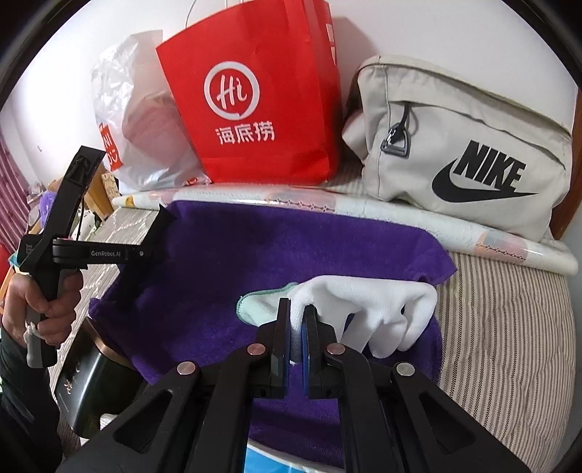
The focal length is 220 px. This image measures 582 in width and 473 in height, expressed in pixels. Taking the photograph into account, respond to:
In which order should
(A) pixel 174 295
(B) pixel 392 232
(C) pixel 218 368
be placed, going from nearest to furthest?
(C) pixel 218 368 → (B) pixel 392 232 → (A) pixel 174 295

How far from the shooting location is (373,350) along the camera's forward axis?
0.14m

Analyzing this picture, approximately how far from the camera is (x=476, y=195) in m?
0.18

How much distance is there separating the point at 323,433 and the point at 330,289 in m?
0.11

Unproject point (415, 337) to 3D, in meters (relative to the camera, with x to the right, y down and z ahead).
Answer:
(0.082, 0.061, 0.129)

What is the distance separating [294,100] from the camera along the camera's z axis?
218 mm

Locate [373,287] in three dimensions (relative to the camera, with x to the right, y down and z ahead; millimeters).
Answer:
(44, 23, 119)

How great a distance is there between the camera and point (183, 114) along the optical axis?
27.1cm

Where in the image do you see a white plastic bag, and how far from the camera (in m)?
[145, 138], 0.279 m

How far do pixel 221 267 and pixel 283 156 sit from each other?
0.17m

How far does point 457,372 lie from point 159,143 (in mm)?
498

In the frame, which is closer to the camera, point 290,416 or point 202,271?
point 290,416

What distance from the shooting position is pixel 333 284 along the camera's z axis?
4.64 inches

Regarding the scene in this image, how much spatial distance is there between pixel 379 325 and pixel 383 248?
9.6 centimetres

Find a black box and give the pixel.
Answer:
(87, 386)

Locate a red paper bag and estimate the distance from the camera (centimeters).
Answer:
(254, 102), 23.0 centimeters

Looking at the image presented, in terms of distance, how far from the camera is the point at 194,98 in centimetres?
24.2

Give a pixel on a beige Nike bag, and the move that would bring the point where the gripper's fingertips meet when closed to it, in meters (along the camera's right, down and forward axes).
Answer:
[465, 152], offset (0.172, -0.133, 0.034)

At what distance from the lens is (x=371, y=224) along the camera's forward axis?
0.682 ft

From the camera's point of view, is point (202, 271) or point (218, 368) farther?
point (202, 271)

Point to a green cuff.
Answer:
[262, 305]

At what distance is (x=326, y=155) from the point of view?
0.888 feet
